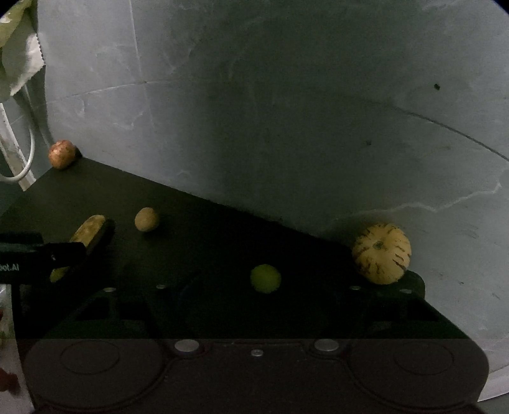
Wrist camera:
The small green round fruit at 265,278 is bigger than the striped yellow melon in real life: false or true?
false
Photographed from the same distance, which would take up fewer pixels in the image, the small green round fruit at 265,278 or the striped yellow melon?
the small green round fruit
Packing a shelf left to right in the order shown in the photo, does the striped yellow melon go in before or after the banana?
after
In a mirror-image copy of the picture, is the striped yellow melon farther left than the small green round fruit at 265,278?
yes
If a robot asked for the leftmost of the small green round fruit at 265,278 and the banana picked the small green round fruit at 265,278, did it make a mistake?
yes
